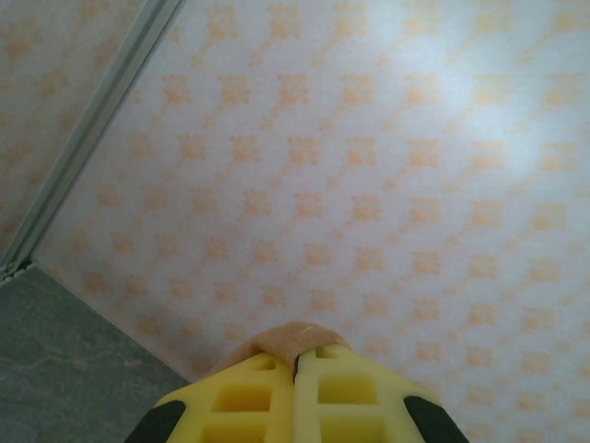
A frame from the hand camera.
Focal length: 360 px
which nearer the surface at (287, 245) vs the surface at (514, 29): the surface at (514, 29)
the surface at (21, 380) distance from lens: 56.8 centimeters
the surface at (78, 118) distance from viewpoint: 57.1 centimeters
